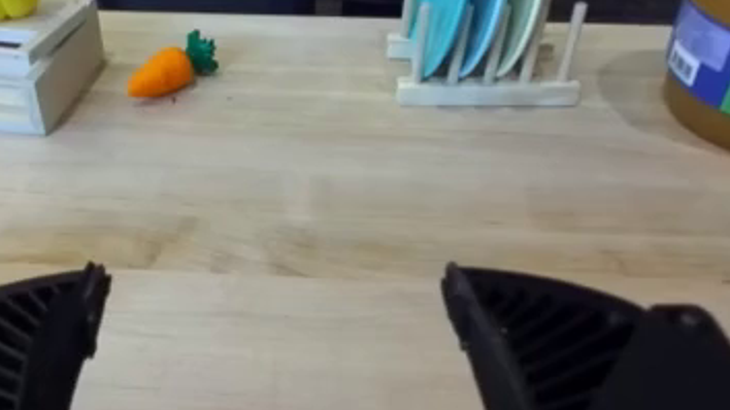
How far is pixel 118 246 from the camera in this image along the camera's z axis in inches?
15.88

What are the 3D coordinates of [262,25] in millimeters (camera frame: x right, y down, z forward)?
(-85, -149, 620)

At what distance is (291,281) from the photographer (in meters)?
0.40

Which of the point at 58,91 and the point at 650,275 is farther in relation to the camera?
the point at 58,91

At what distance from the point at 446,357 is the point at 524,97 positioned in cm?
24.0

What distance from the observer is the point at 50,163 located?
455mm

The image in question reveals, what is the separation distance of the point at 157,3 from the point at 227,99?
3.153 ft

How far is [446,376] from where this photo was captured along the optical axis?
0.36m

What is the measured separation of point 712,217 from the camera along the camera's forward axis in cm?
46.3

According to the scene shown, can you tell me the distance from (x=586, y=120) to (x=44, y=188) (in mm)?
359

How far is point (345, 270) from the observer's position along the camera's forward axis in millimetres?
404

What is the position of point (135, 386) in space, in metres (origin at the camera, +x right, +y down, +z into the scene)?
(-0.105, 0.084, 0.336)

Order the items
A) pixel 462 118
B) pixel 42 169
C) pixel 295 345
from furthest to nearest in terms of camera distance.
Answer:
pixel 462 118 > pixel 42 169 > pixel 295 345

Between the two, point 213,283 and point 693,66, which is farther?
point 693,66

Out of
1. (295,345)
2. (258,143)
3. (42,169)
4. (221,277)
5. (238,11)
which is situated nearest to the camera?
(295,345)

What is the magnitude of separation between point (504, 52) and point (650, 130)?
0.11m

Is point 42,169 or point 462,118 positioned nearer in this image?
point 42,169

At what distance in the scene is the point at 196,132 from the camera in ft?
1.62

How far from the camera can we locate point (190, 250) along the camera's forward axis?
16.01 inches

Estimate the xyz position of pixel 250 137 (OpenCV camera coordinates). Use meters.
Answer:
(-0.076, -0.045, 0.493)

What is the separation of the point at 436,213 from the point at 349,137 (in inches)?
3.53

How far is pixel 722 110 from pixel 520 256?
18.3 centimetres

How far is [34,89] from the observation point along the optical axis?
0.46 m
